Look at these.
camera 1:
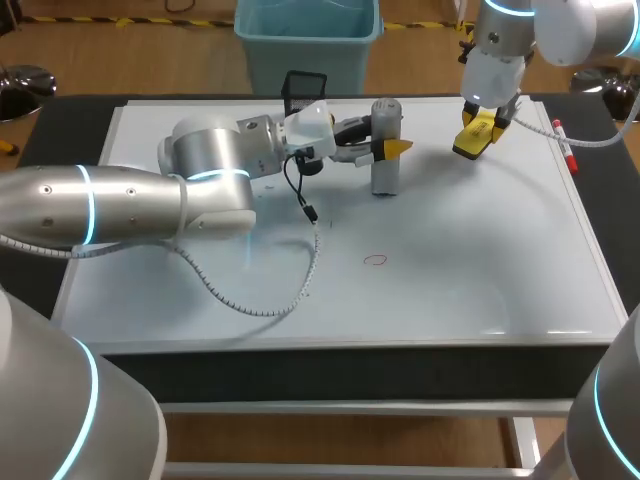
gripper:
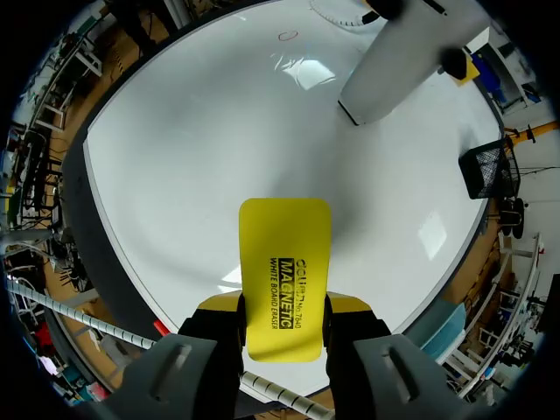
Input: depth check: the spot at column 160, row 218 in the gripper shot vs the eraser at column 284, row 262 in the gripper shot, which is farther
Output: the spot at column 160, row 218 in the gripper shot
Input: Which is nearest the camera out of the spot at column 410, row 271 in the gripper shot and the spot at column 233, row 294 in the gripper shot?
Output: the spot at column 233, row 294 in the gripper shot
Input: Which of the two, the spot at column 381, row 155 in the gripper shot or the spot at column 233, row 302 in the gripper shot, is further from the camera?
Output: the spot at column 381, row 155 in the gripper shot
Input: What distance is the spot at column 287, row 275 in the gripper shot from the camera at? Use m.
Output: ~0.088 m
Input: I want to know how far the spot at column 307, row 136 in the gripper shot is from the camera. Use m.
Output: ~0.176 m
